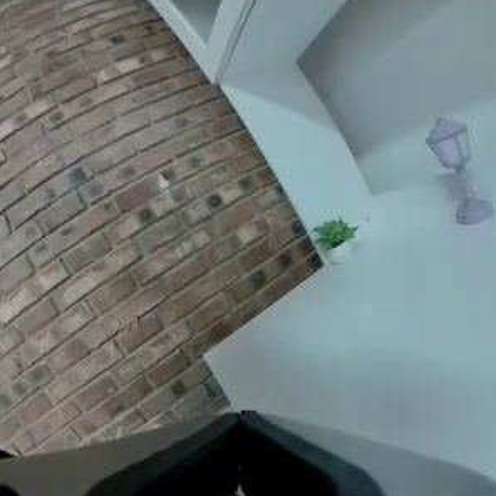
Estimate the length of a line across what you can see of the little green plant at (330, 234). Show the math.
Actual span ≈ 9.2 cm
Opposite edges: (316, 239), (356, 226)
Span in the image = √((356 - 316)² + (239 - 226)²) = 42 px
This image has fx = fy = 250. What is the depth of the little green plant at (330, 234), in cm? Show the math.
Distance from the camera = focal length · actual span / span in the image = 250 · 9.2 / 42 = 54.8 cm
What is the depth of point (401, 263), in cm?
40.0
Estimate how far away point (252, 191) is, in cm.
66.9
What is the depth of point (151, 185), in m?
0.58
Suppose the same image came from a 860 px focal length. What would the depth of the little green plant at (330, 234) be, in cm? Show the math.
Distance from the camera = focal length · actual span / span in the image = 860 · 9.2 / 42 = 188.4 cm
